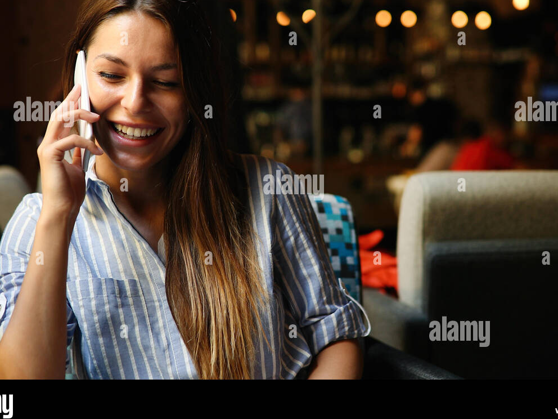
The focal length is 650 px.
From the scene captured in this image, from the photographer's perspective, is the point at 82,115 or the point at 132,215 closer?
the point at 82,115

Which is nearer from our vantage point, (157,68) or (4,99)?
(157,68)

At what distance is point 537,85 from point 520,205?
8234 millimetres

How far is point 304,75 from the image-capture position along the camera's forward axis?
7.92m

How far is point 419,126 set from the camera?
21.9ft

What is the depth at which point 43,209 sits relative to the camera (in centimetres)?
96

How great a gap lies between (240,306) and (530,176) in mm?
1150

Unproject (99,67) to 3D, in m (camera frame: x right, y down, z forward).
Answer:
(-0.29, -0.23, 1.05)

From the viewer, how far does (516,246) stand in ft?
5.87

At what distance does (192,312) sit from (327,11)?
671 cm

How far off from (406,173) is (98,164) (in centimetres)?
482

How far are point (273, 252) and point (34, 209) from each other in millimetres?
427

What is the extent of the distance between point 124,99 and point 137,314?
360 millimetres

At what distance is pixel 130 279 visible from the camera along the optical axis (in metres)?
1.12

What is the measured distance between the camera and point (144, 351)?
110cm

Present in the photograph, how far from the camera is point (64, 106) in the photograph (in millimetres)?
1001

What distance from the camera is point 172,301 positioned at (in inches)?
43.8

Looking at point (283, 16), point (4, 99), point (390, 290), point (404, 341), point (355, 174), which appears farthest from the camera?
point (355, 174)

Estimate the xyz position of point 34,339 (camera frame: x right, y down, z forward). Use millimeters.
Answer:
(-350, 186, 936)

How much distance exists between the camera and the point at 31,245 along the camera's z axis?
1061mm

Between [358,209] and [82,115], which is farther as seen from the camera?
[358,209]

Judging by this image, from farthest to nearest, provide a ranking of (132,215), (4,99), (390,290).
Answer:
1. (4,99)
2. (390,290)
3. (132,215)

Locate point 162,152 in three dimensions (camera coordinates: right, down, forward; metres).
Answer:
(-0.20, -0.10, 1.11)
